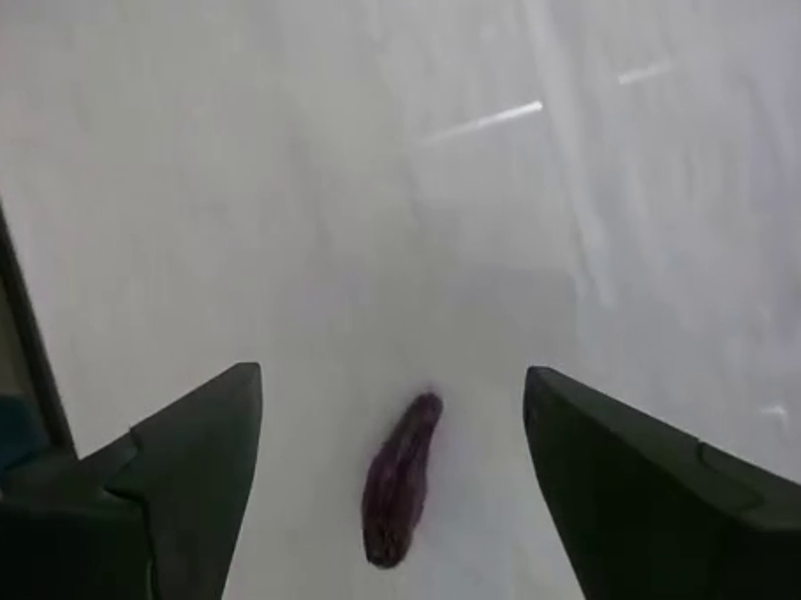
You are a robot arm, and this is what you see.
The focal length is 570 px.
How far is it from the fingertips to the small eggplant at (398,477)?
The fingertips are 9.3 centimetres from the small eggplant at (398,477).
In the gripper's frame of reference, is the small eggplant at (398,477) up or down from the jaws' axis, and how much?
The up/down offset of the small eggplant at (398,477) from the tool axis, in the gripper frame, is 7.1 centimetres down.
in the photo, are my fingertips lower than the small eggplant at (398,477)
No.
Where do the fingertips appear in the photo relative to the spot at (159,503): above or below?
In the photo, the fingertips are above the spot at (159,503).
